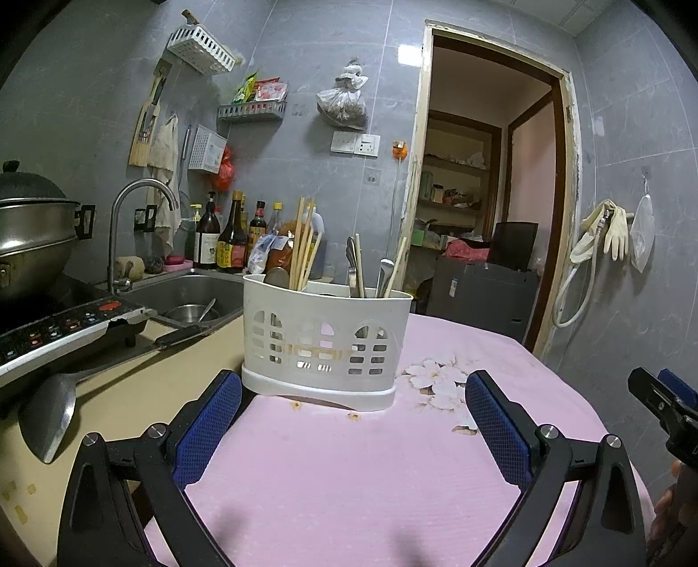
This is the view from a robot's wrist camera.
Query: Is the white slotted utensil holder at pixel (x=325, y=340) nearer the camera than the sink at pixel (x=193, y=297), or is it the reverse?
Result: the white slotted utensil holder
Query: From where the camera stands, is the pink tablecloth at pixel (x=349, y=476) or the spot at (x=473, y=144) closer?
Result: the pink tablecloth at pixel (x=349, y=476)
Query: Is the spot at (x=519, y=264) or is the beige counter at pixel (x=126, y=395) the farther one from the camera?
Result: the spot at (x=519, y=264)
